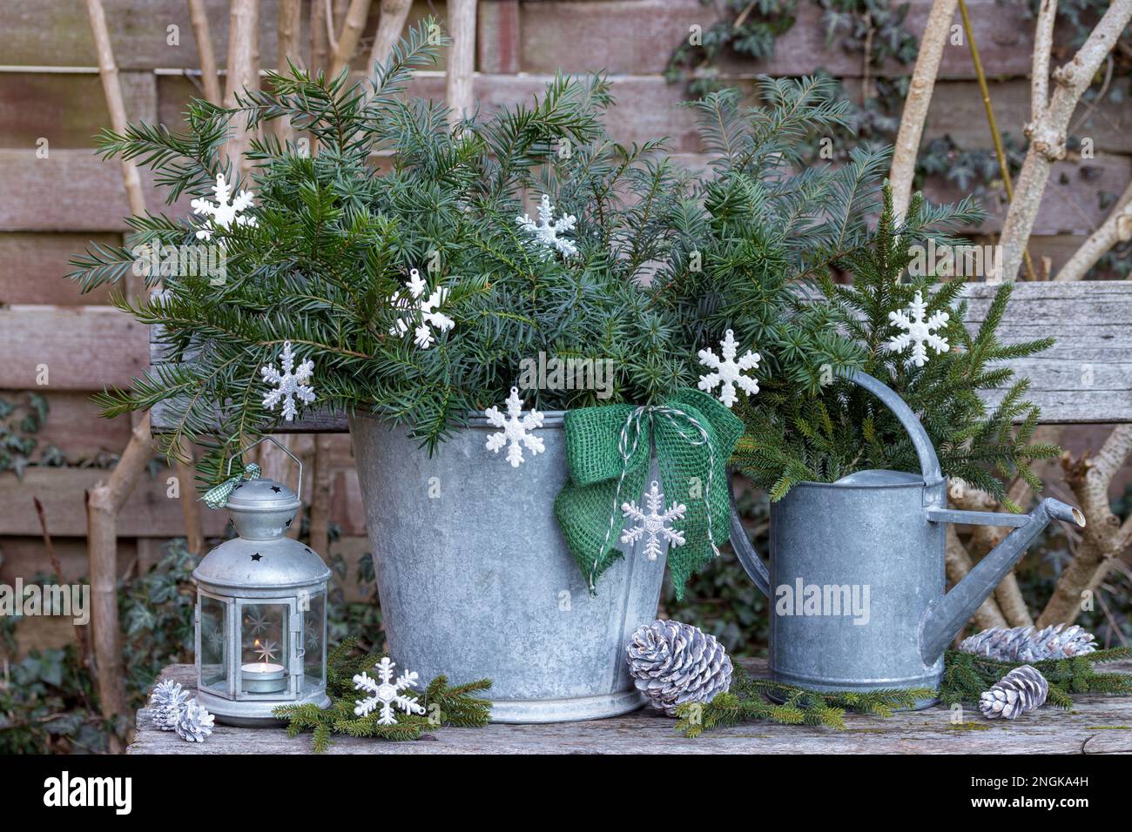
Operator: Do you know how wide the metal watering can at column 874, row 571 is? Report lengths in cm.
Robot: 28.5 cm.
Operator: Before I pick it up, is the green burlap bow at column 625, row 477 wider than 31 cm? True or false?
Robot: False.
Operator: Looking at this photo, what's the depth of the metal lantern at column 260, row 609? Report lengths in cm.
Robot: 156.6 cm.
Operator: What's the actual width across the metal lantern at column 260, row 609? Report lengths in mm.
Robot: 109 mm.
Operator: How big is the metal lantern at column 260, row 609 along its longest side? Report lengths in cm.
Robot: 24.7 cm.
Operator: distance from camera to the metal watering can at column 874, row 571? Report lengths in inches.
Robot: 60.6 in.
